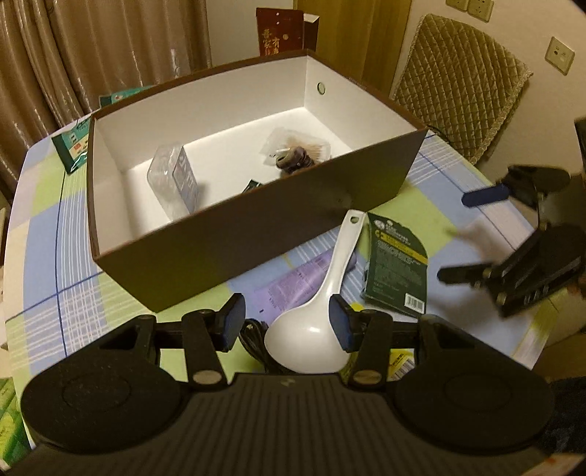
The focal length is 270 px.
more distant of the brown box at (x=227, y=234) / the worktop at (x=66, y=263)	the worktop
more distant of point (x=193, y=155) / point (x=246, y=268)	point (x=193, y=155)
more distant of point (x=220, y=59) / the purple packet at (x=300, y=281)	point (x=220, y=59)
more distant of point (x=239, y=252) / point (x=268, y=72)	point (x=268, y=72)
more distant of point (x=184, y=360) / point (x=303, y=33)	point (x=303, y=33)
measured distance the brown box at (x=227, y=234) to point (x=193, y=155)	8.9 inches
